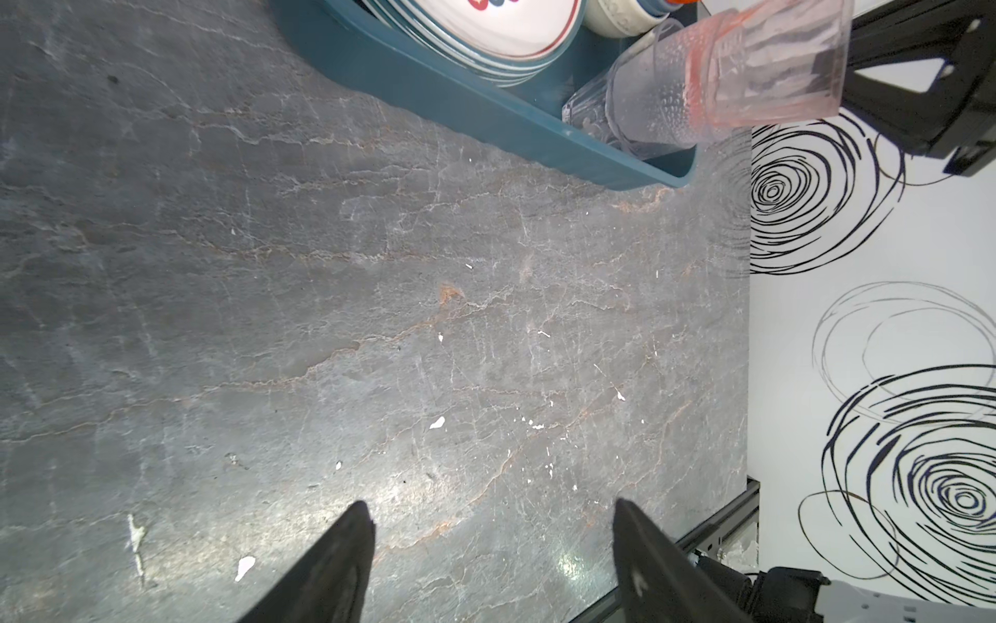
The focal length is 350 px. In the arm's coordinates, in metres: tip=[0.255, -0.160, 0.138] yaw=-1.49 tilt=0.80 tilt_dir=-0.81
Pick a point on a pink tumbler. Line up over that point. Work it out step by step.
Pink tumbler: pixel (770, 64)
Going straight down, the gripper lands at: (342, 414)
Offset right in the image ≈ 0.198 m
Offset up in the image ≈ 0.189 m
Image right, in the arm's axes = (cos(yaw), sin(yaw)) = (cos(-1.49), sin(-1.49)) = (0.081, -0.997)
Image up, in the arm's axes = (-sin(yaw), cos(yaw)) = (0.997, 0.081)
Move = offset right × image right + offset up × image up = 0.198 × (0.081, -0.997) + 0.189 × (0.997, 0.081) = (0.204, -0.182) m
Goal = tip + move = (0.255, -0.160) + (0.204, -0.182) = (0.459, -0.342) m
Distance to move = √(0.204² + (-0.182)²) = 0.273 m
Already lined up (within 0.02 m)? 0.273 ≥ 0.02, so no
